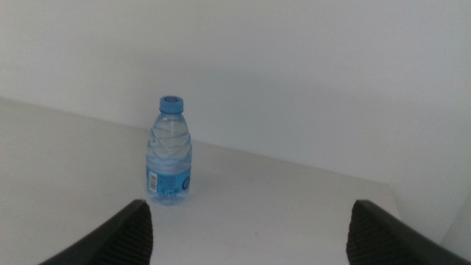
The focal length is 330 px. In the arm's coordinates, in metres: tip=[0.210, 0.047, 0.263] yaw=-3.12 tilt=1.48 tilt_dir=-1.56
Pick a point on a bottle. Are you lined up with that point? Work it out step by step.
Bottle: at (170, 151)
Going straight down, the gripper lands: below the image
Offset right in the image: about -0.075 m
Offset up in the image: about 0.304 m
Image right, in the arm's axes = (cos(yaw), sin(yaw)) = (cos(-3.12), sin(-3.12)) = (-1.000, -0.022)
Image up, in the arm's axes = (-sin(yaw), cos(yaw)) = (0.022, -1.000)
Move = offset right * image right + offset up * image up = -0.075 * (-1.000, -0.022) + 0.304 * (0.022, -1.000) = (0.082, -0.302) m
Goal = tip + move = (0.210, 0.047) + (0.082, -0.302) = (0.292, -0.255) m
Length of the move = sqrt(0.082^2 + (-0.302)^2) = 0.313 m
Lined up (within 0.02 m)? 0.313 >= 0.02, so no
